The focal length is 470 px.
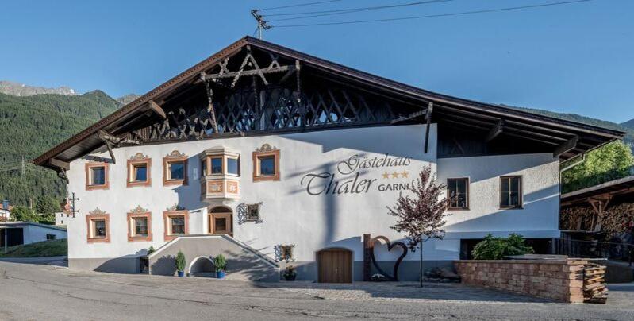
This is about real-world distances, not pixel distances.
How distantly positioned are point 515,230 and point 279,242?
10434 mm

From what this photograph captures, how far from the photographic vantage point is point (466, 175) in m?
21.0

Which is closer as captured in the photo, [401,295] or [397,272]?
[401,295]

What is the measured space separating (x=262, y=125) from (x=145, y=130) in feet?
21.5

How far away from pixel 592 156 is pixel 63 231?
57.9m

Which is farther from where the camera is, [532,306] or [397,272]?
[397,272]

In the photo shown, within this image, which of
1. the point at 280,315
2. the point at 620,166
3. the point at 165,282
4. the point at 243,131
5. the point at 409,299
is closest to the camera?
the point at 280,315

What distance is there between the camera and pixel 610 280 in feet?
55.7

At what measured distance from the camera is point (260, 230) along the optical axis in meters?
22.5

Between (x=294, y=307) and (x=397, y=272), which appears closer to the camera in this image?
(x=294, y=307)

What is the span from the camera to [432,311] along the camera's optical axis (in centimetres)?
1215

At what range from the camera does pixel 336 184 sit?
71.2 ft

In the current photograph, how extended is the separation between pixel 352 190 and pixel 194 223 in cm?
810

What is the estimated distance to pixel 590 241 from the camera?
62.5 feet

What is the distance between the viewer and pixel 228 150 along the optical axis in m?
22.7

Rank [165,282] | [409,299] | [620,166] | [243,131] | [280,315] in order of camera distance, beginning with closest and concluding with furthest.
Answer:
[280,315], [409,299], [165,282], [243,131], [620,166]

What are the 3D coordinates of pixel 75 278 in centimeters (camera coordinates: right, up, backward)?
(-1058, -517, -2080)

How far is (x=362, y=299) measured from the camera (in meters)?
14.8

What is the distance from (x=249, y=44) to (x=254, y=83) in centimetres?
185

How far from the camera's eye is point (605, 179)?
146ft

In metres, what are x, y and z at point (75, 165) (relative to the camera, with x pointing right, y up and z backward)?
(-13.06, -0.28, -25.67)

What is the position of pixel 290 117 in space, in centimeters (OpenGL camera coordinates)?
(-130, 205, -2289)

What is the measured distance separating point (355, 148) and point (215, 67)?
7879mm
